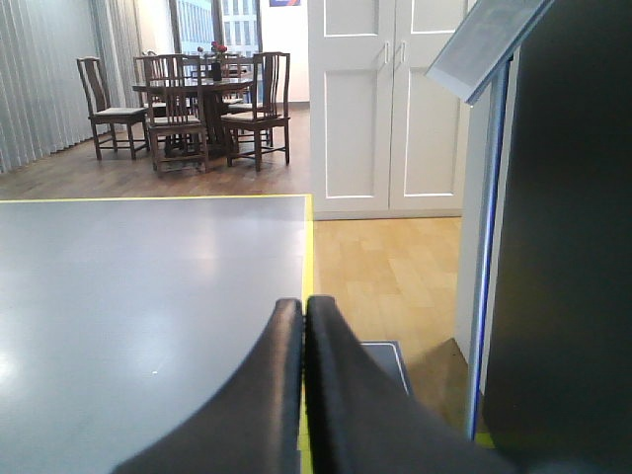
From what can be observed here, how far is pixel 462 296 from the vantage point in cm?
171.7

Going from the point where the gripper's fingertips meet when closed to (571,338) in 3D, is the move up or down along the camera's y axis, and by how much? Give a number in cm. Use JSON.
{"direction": "down", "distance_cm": 19.1}

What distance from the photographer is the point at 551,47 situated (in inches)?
37.01

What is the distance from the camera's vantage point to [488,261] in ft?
2.781

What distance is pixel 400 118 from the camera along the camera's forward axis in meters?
2.885

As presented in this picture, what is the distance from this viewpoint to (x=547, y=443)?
0.991 meters

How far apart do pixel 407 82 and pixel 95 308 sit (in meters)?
2.019

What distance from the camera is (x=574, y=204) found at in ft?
2.861

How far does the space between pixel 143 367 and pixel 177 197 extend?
212.5cm

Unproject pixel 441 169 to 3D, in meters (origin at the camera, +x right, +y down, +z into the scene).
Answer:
(0.839, -0.285, 2.995)

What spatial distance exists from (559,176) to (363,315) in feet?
3.891

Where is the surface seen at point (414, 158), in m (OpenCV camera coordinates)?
(0.666, -0.349, 2.973)

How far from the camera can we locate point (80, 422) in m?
1.470

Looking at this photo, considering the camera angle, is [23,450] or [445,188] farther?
[445,188]

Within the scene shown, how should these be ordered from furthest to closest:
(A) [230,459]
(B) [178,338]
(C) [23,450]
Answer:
1. (B) [178,338]
2. (C) [23,450]
3. (A) [230,459]

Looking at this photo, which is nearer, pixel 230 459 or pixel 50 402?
pixel 230 459

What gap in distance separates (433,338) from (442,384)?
10.26 inches

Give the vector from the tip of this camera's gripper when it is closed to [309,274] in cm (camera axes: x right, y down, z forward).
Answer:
(2.3, 24.8, 221.0)

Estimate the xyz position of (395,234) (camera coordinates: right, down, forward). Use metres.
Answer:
(0.520, 0.107, 2.798)

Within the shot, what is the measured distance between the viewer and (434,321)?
75.52 inches

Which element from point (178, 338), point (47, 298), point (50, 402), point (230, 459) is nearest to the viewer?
point (230, 459)

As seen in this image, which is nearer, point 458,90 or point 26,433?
point 458,90

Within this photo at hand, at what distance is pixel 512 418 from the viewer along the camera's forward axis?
118.1 centimetres

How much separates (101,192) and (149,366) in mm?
2594

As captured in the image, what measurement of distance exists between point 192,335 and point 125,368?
10.56 inches

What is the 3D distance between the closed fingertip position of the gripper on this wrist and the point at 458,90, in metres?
0.655

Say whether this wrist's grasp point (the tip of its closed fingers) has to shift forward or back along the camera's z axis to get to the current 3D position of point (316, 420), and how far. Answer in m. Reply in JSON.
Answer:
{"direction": "back", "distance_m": 0.022}
